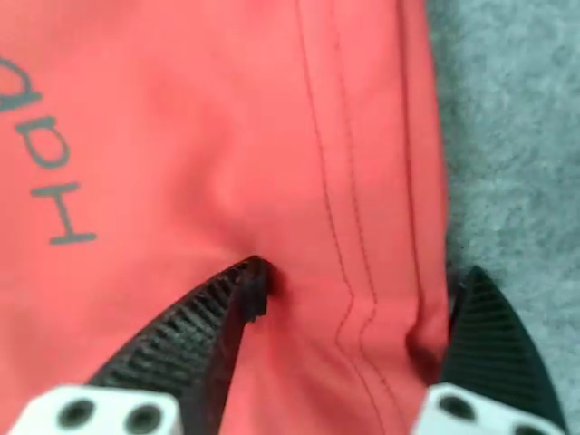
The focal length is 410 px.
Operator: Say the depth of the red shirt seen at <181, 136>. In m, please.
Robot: 0.110
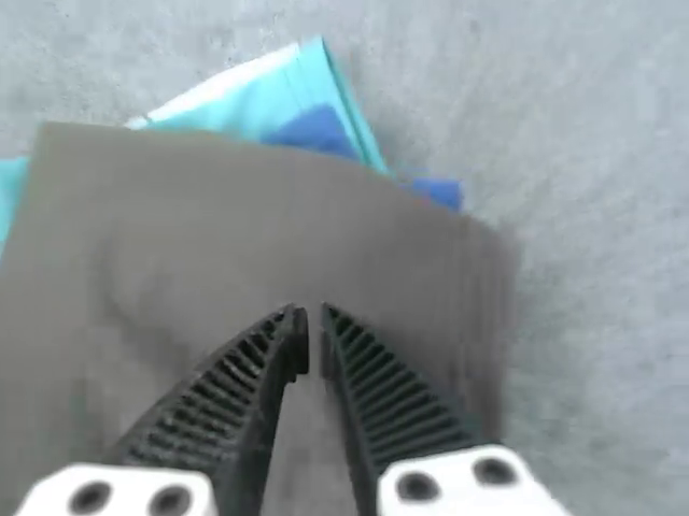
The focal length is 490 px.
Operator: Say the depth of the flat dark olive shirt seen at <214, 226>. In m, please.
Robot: 0.185
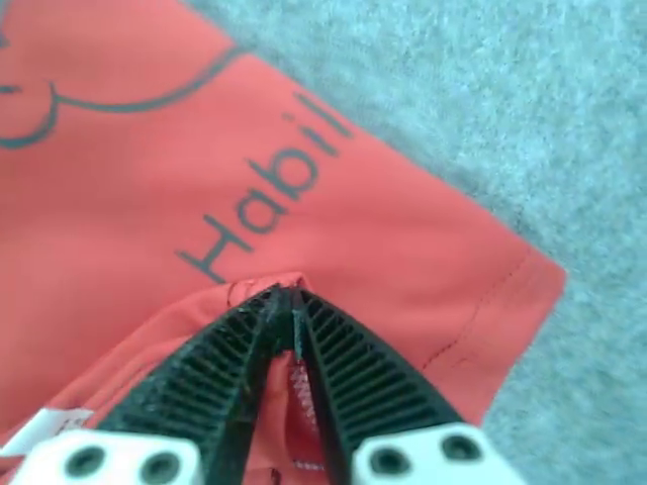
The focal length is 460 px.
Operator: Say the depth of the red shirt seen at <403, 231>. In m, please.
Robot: 0.143
